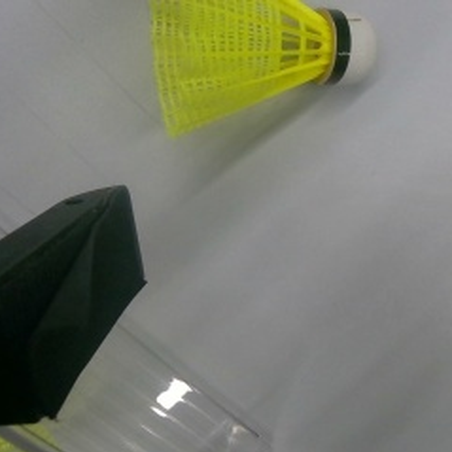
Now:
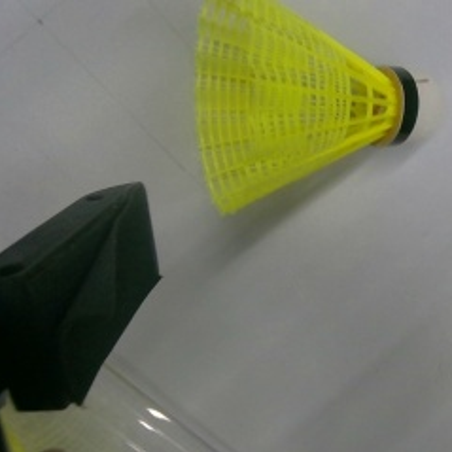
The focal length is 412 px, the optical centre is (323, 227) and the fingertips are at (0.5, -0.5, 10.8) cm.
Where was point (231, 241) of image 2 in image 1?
[194, 176]
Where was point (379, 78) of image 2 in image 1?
[311, 15]
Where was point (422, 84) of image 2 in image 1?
[354, 22]
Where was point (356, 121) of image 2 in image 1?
[288, 53]
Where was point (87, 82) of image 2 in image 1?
[53, 29]
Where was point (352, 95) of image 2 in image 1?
[283, 26]
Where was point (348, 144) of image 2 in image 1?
[286, 76]
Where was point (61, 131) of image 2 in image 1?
[31, 75]
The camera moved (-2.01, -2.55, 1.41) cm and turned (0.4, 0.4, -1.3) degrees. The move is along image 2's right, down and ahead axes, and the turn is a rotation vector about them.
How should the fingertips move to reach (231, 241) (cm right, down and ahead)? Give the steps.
In image 1: (194, 176)
Lens distortion: small
With the camera's turn undone = (194, 176) rotated by (-0.4, -0.4, 1.3) degrees = (192, 176)
Parallax in y = 176 - 241 = -65 px
Pixels from centre = 176 - 227 = -51 px
Depth = (focal length * move down - pixels from centre * move ahead) / parallax = (412 * (-2.55) - (-51) * 1.41) / (-65) = (-1050.6 - (-71.91)) / (-65) = -978.69 / (-65) = 15.1 cm
Right of the camera = (x - centre x) * depth / focal length = (231 - 323) * 15.1 / 412 = -3.4 cm
Down from the camera = (y - centre y) * depth / focal length = (241 - 227) * 15.1 / 412 = 0.5 cm
Offset = (right, down, depth) - fingertips = (-3.4, 0.5, 15.1) - (0.5, -0.5, 10.8) = (-3.9, 1.0, 4.3) cm
Would the fingertips close on that exact spot? no
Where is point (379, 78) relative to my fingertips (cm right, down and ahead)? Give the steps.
In image 1: (311, 15)
Lens distortion: small
With the camera's turn undone = (311, 15) rotated by (-0.4, -0.4, 1.3) degrees = (313, 18)
Parallax in x = 313 - 379 = -66 px
Pixels from centre = 313 - 323 = -10 px
Depth = (focal length * move right - pixels from centre * move ahead) / parallax = (412 * (-2.01) - (-10) * 1.41) / (-66) = (-828.12 - (-14.1)) / (-66) = -814.02 / (-66) = 12.3 cm
Right of the camera = (x - centre x) * depth / focal length = (379 - 323) * 12.3 / 412 = 1.7 cm
Down from the camera = (y - centre y) * depth / focal length = (78 - 227) * 12.3 / 412 = -4.4 cm
Offset = (right, down, depth) - fingertips = (1.7, -4.4, 12.3) - (0.5, -0.5, 10.8) = (1.2, -3.9, 1.5) cm
Would the fingertips close on that exact spot? no
